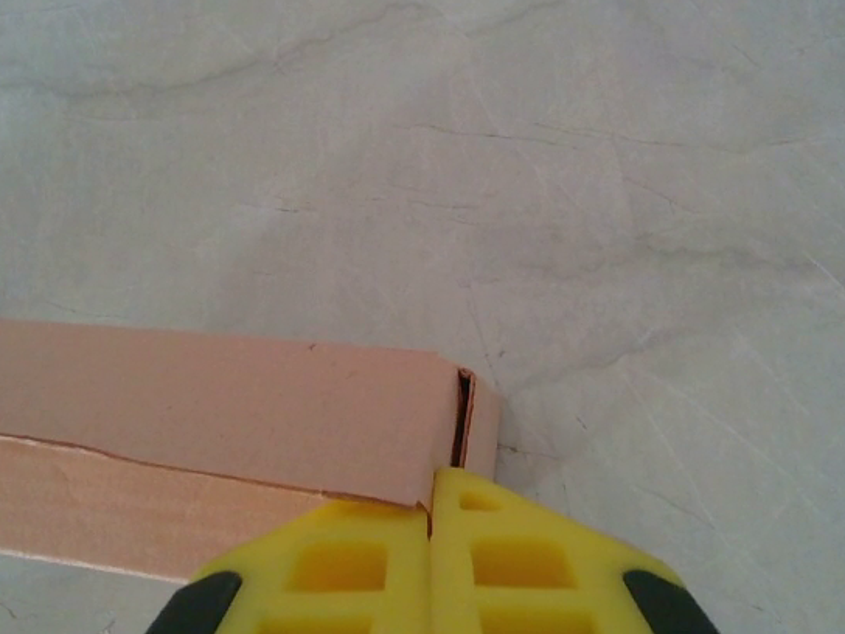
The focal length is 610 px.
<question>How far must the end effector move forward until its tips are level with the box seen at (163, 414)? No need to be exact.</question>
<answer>1 cm.</answer>
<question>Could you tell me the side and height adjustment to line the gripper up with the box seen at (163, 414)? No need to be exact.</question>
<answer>Left: 4 cm; up: 1 cm.</answer>
